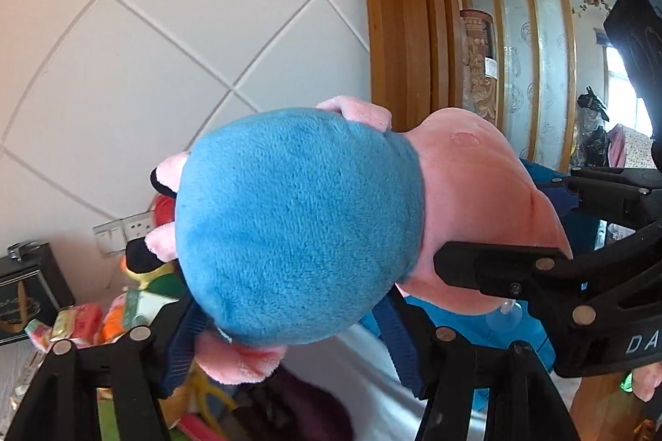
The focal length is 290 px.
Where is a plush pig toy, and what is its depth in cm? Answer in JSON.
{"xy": [303, 211], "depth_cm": 7.6}
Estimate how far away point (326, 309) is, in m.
0.08
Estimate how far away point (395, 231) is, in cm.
8.5
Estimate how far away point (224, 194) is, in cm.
7.9
